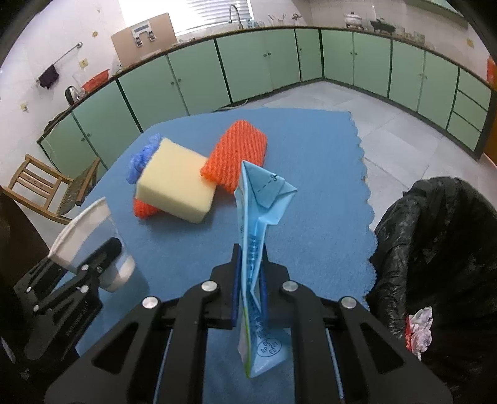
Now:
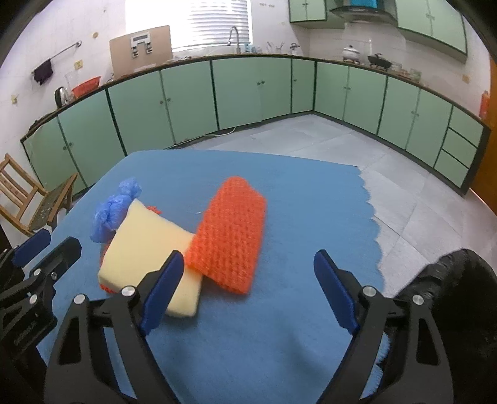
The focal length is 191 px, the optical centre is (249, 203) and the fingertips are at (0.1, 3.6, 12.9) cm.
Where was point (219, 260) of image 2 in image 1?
[227, 171]
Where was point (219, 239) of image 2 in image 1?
[227, 157]
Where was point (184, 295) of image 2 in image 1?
[201, 196]
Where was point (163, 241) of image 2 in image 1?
[186, 163]
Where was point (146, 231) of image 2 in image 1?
[173, 156]
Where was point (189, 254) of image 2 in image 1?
[205, 166]
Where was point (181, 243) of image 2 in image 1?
[200, 163]
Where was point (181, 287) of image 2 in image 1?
[198, 191]
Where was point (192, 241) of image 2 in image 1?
[207, 160]
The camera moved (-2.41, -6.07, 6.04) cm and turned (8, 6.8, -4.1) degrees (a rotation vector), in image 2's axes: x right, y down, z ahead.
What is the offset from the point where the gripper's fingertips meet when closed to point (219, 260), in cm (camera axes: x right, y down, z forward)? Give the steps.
In image 1: (227, 171)
Lens distortion: small
With the camera's turn undone = (227, 171) rotated by (-8, -6.8, 4.1) degrees = (205, 195)
Shift in y = 195 - 260 = -65 px
Pixels from centre = 195 - 203 = -8 px
Depth = (focal length * move down - pixels from centre * move ahead) / shift = (191 * (-6.07) - (-8) * 6.04) / (-65) = (-1159.37 - (-48.32)) / (-65) = -1111.05 / (-65) = 17.1 cm
Right of the camera ≈ -2.8 cm
Down from the camera ≈ 5.3 cm
Offset = (right, down, depth) - fingertips = (-2.8, 5.3, 17.1) - (0.1, 3.6, 12.9) = (-2.9, 1.7, 4.2) cm
Between the fingers? no
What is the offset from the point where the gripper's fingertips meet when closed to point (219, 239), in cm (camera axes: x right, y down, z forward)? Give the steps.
In image 1: (227, 157)
Lens distortion: small
With the camera's turn undone = (227, 157) rotated by (-8, -6.8, 4.1) degrees = (207, 182)
Shift in y = 182 - 239 = -57 px
Pixels from centre = 182 - 203 = -21 px
Depth = (focal length * move down - pixels from centre * move ahead) / shift = (191 * (-6.07) - (-21) * 6.04) / (-57) = (-1159.37 - (-126.84)) / (-57) = -1032.53 / (-57) = 18.1 cm
Right of the camera = (x - centre x) * depth / focal length = (219 - 249) * 18.1 / 191 = -2.8 cm
Down from the camera = (y - centre y) * depth / focal length = (239 - 203) * 18.1 / 191 = 3.4 cm
Offset = (right, down, depth) - fingertips = (-2.8, 3.4, 18.1) - (0.1, 3.6, 12.9) = (-2.9, -0.2, 5.2) cm
Between the fingers? no
